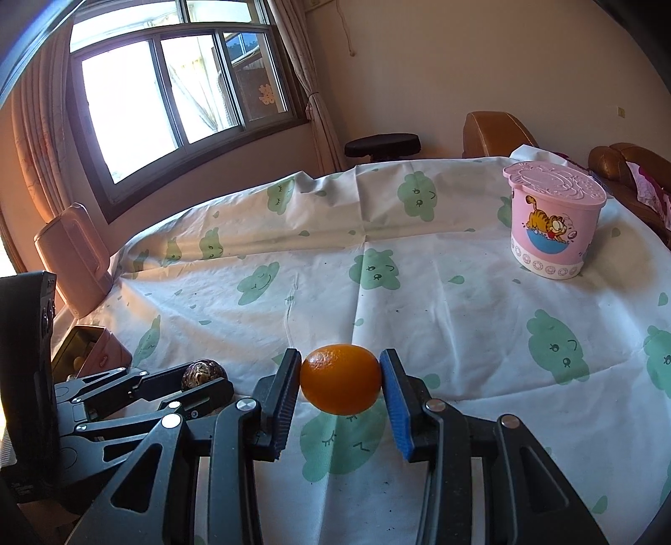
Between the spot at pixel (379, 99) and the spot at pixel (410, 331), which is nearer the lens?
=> The spot at pixel (410, 331) is closest.
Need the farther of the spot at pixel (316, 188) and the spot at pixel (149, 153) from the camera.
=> I think the spot at pixel (149, 153).
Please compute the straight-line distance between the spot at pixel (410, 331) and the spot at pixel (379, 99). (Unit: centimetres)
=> Approximately 238.3 cm.
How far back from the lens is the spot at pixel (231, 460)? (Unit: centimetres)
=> 5.0 cm from the camera.
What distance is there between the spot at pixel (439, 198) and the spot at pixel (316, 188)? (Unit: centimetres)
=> Somewhere around 15.0 cm.
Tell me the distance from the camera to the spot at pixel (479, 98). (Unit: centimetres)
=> Its depth is about 143.0 cm.
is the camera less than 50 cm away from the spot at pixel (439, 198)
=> yep
